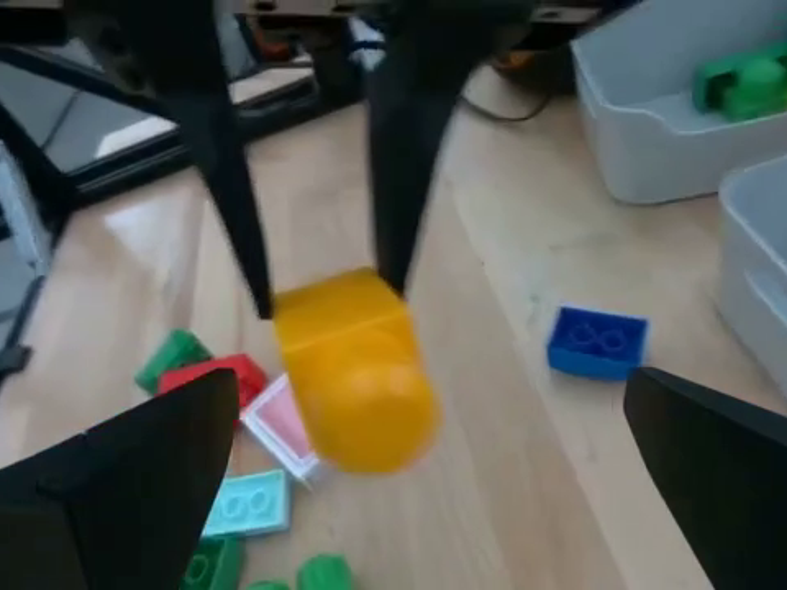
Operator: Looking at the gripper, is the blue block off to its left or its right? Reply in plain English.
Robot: Right.
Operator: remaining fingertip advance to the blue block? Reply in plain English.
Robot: 164 mm or so.
